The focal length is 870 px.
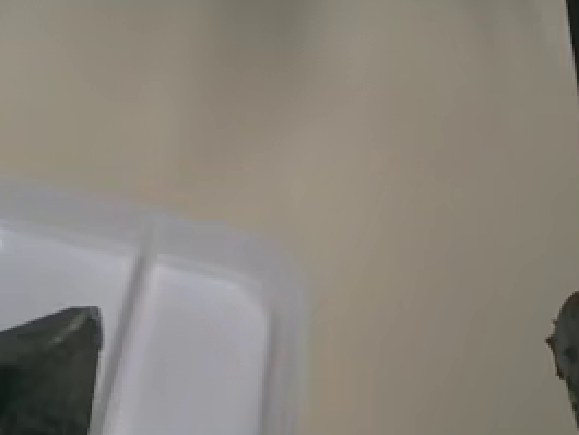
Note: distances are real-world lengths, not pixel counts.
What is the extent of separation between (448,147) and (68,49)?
0.399 feet

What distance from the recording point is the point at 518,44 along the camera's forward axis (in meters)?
0.325

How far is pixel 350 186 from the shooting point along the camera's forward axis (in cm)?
25.5

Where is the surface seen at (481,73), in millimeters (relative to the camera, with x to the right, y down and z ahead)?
(67, -50, 308)

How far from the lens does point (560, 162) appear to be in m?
0.287

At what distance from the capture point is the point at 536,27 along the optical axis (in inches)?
13.19

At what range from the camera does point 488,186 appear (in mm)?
271

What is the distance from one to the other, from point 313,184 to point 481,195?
0.054m

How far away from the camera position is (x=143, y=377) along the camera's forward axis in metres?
0.195

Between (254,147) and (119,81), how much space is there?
0.045 metres

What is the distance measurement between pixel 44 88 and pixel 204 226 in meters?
0.066

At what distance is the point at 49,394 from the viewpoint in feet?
0.270

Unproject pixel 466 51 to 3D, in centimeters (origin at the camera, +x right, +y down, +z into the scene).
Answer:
(6.3, -5.9, 31.5)

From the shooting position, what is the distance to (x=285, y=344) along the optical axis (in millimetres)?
212

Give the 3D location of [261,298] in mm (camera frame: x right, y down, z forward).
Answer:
(-7, 20, 219)

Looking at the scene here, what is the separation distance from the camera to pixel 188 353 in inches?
7.96
